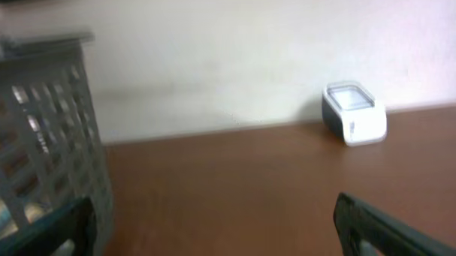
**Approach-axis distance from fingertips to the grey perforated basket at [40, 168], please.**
To be level with the grey perforated basket at [40, 168], the gripper must still advance 10.8 centimeters.

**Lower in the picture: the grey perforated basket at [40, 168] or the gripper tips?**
The gripper tips are lower in the picture.

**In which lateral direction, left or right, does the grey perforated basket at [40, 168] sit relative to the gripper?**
With respect to the fingers, the grey perforated basket at [40, 168] is located on the left.

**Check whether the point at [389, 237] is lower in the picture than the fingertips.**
Yes.

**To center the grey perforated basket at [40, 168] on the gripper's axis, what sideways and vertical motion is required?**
In the gripper's own frame, pointing the fingers straight at the grey perforated basket at [40, 168] calls for a shift of 16.0 centimeters to the left and 6.3 centimeters down.

